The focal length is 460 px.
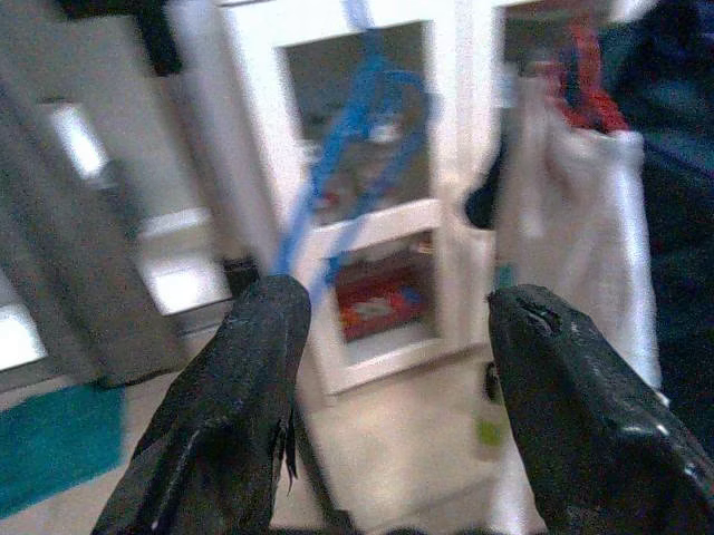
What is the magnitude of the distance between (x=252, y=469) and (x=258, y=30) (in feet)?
2.337

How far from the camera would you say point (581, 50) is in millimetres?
306

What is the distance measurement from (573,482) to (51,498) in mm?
1259

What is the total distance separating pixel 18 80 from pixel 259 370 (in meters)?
1.067

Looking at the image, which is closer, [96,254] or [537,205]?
[537,205]

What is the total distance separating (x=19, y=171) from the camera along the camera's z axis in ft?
2.826

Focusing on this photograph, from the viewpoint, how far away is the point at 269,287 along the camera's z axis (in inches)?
3.59

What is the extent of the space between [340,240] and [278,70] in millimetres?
328

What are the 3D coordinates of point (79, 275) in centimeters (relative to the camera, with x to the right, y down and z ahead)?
(-62.5, 1.3, 99.0)

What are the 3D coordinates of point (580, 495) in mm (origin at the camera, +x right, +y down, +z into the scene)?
(32, 33, 66)

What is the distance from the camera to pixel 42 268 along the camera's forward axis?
95.7 centimetres

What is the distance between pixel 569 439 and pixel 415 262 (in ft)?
3.301

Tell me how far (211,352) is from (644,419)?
63 mm

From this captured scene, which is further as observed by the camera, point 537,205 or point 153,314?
point 153,314

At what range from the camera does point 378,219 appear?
0.888 metres

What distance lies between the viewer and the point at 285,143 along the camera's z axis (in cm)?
75.8

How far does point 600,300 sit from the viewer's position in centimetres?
29.8

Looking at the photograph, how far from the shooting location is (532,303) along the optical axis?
0.273 feet

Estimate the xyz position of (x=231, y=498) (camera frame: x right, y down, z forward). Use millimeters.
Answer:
(-19, 33, 65)

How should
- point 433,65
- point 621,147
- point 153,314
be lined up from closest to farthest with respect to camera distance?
point 621,147
point 433,65
point 153,314

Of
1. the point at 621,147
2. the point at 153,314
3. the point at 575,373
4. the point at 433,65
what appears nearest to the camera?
the point at 575,373

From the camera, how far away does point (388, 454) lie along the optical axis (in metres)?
0.979

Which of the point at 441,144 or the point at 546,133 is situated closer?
the point at 546,133
